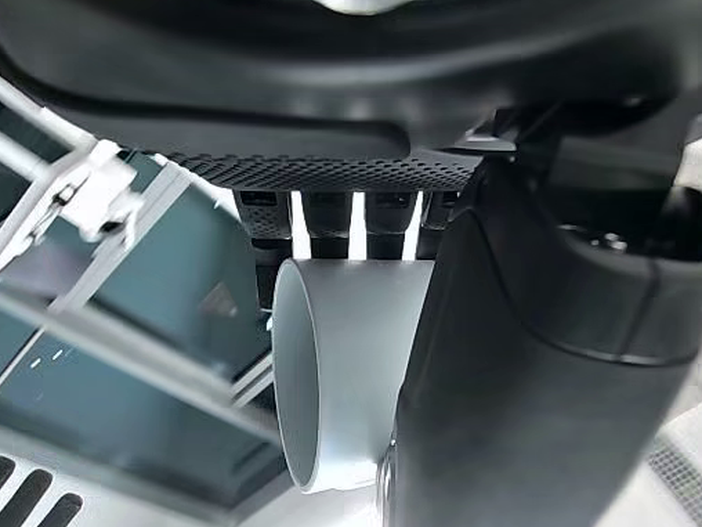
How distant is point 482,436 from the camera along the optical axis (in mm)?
68

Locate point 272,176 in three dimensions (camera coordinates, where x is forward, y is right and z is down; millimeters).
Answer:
(109, -20, -22)

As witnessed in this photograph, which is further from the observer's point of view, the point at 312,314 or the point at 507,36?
the point at 312,314

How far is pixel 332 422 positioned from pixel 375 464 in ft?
0.06

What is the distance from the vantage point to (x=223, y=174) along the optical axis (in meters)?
0.10

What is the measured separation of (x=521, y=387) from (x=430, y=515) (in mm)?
37

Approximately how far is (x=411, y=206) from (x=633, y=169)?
84 mm

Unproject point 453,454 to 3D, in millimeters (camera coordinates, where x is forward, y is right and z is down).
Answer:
(72, 18, 33)

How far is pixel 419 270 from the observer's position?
13.9 cm

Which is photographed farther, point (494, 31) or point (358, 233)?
point (358, 233)

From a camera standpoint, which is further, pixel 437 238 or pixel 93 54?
pixel 437 238

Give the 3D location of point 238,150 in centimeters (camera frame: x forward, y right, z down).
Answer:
(6.6, -1.7, -1.7)

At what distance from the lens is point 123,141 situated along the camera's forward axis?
66mm

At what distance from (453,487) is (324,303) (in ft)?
0.23

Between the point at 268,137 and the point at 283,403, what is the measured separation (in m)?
0.15

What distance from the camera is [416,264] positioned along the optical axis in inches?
5.57

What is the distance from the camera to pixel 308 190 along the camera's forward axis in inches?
4.72

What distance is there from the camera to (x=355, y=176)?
0.11m

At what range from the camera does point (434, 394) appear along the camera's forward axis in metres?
0.07

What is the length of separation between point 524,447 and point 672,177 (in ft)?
0.14

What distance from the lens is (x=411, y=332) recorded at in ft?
0.41
